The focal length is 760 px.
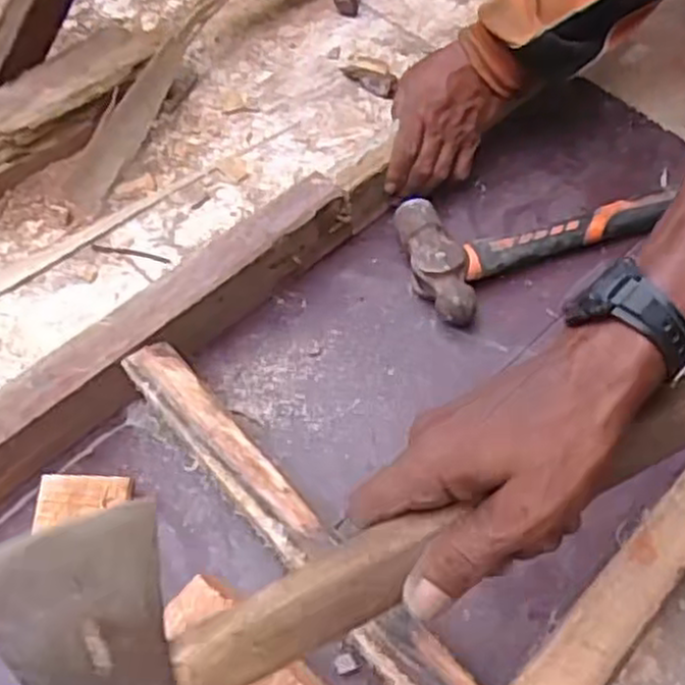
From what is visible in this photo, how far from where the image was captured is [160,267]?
702mm

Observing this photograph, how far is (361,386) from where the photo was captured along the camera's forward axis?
0.599 meters

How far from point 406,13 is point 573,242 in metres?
0.380

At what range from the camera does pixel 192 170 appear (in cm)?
75.1

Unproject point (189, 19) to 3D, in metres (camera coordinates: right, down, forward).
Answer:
(-0.161, -0.351, 0.848)

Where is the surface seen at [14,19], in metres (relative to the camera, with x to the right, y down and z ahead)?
(-0.292, -0.295, 0.733)

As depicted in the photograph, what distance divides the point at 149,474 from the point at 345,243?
0.786ft

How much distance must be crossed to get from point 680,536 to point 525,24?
0.406 m

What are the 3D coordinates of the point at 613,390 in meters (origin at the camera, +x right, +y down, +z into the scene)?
(0.114, 0.020, 0.309)

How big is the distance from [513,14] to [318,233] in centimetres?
23.8

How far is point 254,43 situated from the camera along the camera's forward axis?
82.7cm

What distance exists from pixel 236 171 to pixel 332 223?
155 millimetres

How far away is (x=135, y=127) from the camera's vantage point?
765 mm

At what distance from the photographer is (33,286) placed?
70.3cm

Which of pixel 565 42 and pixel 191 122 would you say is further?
pixel 191 122

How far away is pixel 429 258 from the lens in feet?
1.978

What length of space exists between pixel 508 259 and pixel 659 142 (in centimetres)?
22.1

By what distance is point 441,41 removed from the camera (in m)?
0.822

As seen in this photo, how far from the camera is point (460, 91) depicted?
627 mm
